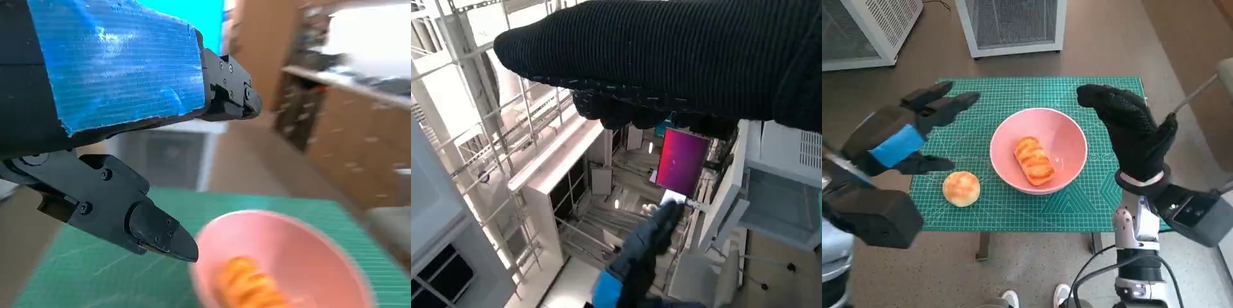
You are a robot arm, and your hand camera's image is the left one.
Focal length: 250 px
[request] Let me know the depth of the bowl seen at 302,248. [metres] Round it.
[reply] Roughly 0.35 m
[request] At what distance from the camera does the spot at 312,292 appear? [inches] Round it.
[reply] Roughly 13 in
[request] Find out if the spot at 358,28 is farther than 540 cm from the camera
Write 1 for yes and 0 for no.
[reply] 0
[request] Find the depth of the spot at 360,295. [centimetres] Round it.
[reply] Roughly 28 cm
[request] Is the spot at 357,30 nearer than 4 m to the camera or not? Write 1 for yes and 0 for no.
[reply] 1
